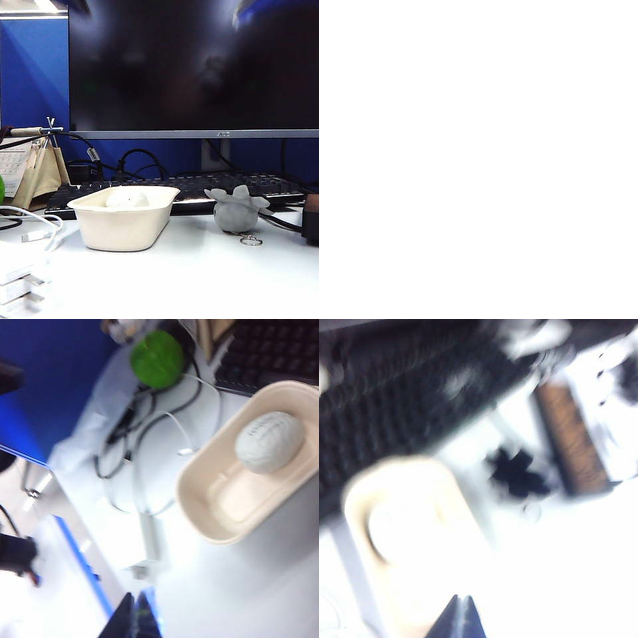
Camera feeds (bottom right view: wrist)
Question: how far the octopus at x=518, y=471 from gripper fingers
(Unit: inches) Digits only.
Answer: 13.7

